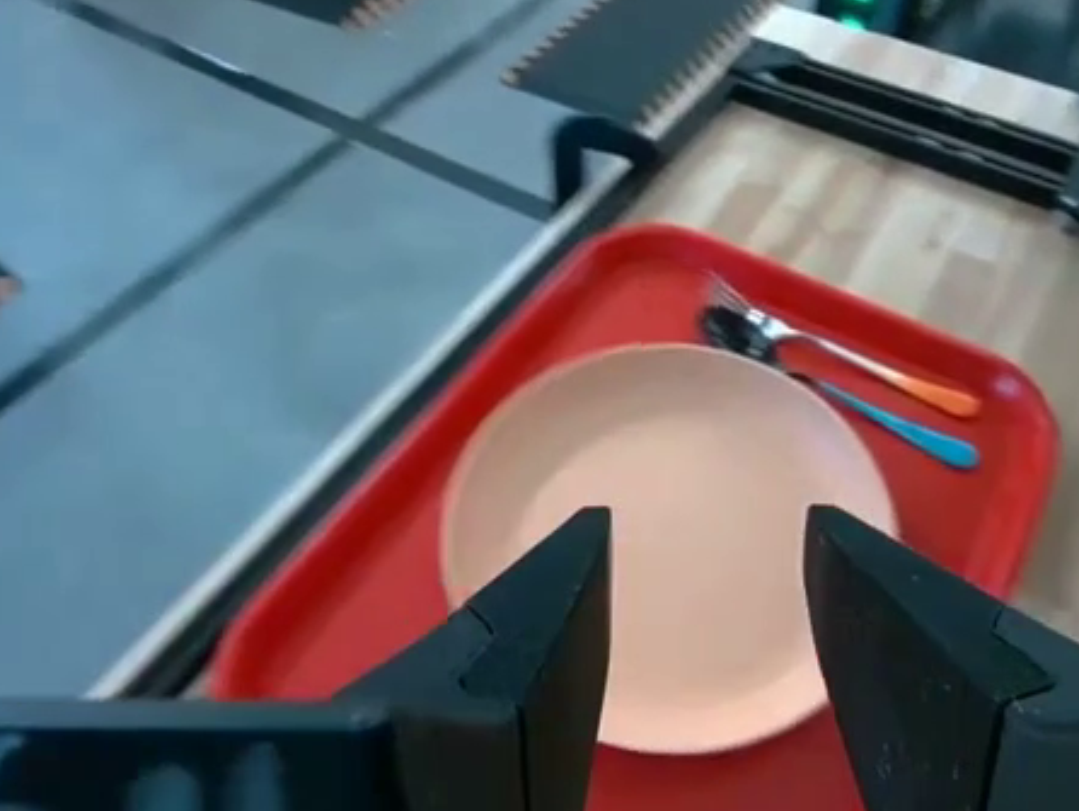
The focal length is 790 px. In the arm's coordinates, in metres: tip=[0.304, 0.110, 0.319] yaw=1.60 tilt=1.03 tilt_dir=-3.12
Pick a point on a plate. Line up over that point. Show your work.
Plate: at (671, 434)
Going straight down, the gripper lands: below the picture
Offset right in the picture ≈ 0.004 m
Offset up in the picture ≈ 0.255 m
Picture right, in the arm's axes = (cos(yaw), sin(yaw)) = (cos(1.60), sin(1.60)) = (-0.029, 1.000)
Picture up, in the arm's axes = (-sin(yaw), cos(yaw)) = (-1.000, -0.029)
Move = offset right × picture right + offset up × picture up = 0.004 × (-0.029, 1.000) + 0.255 × (-1.000, -0.029) = (-0.255, -0.003) m
Target = tip + move = (0.304, 0.110) + (-0.255, -0.003) = (0.049, 0.107) m
Length of the move = √((-0.255)² + (-0.003)²) = 0.255 m
Lined up before the move (within 0.02 m)? 0.255 ≥ 0.02, so no
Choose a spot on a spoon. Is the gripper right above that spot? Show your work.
Spoon: at (729, 330)
Going straight down, the gripper lands: below the picture
Offset right in the picture ≈ 0.047 m
Offset up in the picture ≈ 0.332 m
Picture right, in the arm's axes = (cos(yaw), sin(yaw)) = (cos(1.60), sin(1.60)) = (-0.029, 1.000)
Picture up, in the arm's axes = (-sin(yaw), cos(yaw)) = (-1.000, -0.029)
Move = offset right × picture right + offset up × picture up = 0.047 × (-0.029, 1.000) + 0.332 × (-1.000, -0.029) = (-0.333, 0.037) m
Target = tip + move = (0.304, 0.110) + (-0.333, 0.037) = (-0.029, 0.147) m
Length of the move = √((-0.333)² + 0.037²) = 0.335 m
Lined up (within 0.02 m)? 0.335 ≥ 0.02, so no
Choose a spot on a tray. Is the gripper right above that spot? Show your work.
Tray: at (354, 599)
Going straight down, the gripper lands: below the picture
Offset right in the picture ≈ -0.181 m
Offset up in the picture ≈ 0.144 m
Picture right, in the arm's axes = (cos(yaw), sin(yaw)) = (cos(1.60), sin(1.60)) = (-0.029, 1.000)
Picture up, in the arm's axes = (-sin(yaw), cos(yaw)) = (-1.000, -0.029)
Move = offset right × picture right + offset up × picture up = -0.181 × (-0.029, 1.000) + 0.144 × (-1.000, -0.029) = (-0.139, -0.185) m
Target = tip + move = (0.304, 0.110) + (-0.139, -0.185) = (0.165, -0.075) m
Length of the move = √((-0.139)² + (-0.185)²) = 0.231 m
Lined up (within 0.02 m)? 0.231 ≥ 0.02, so no
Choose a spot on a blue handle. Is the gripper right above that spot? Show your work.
Blue handle: at (944, 449)
Going straight down, the gripper lands: below the picture
Offset right in the picture ≈ 0.182 m
Offset up in the picture ≈ 0.246 m
Picture right, in the arm's axes = (cos(yaw), sin(yaw)) = (cos(1.60), sin(1.60)) = (-0.029, 1.000)
Picture up, in the arm's axes = (-sin(yaw), cos(yaw)) = (-1.000, -0.029)
Move = offset right × picture right + offset up × picture up = 0.182 × (-0.029, 1.000) + 0.246 × (-1.000, -0.029) = (-0.251, 0.175) m
Target = tip + move = (0.304, 0.110) + (-0.251, 0.175) = (0.053, 0.285) m
Length of the move = √((-0.251)² + 0.175²) = 0.306 m
Lined up (within 0.02 m)? 0.306 ≥ 0.02, so no
